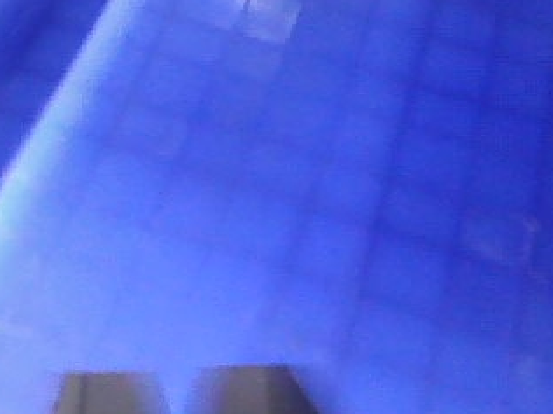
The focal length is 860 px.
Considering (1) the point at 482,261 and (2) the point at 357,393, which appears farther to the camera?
(1) the point at 482,261

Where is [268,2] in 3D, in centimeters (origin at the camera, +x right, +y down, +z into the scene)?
(-0.4, -11.0, 46.5)

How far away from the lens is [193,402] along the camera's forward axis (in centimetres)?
33.4

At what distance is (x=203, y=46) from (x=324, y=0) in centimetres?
7.5

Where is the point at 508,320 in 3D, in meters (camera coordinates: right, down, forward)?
(0.095, 0.047, 0.376)

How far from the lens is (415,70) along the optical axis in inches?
17.74

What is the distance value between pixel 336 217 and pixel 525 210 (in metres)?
0.087

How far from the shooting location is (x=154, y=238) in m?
0.372

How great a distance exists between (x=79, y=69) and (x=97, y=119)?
0.033 metres

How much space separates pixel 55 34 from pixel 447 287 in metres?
0.224

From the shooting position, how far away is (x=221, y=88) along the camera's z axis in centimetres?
42.7

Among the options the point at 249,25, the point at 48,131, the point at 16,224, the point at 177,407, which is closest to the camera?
the point at 177,407

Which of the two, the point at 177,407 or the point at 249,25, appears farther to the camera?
the point at 249,25

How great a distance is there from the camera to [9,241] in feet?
1.178

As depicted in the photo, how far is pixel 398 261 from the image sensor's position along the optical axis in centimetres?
38.4

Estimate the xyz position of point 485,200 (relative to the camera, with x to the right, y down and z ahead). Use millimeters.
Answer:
(94, -3, 410)

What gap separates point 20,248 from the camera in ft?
1.174

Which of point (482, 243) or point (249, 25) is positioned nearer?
point (482, 243)

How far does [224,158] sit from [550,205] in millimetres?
149

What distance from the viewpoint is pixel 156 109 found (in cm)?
41.3

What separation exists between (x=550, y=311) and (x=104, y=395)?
1.021 ft

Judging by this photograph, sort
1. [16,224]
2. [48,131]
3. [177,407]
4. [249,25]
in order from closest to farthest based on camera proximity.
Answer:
[177,407] < [16,224] < [48,131] < [249,25]

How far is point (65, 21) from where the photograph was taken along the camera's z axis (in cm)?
43.2
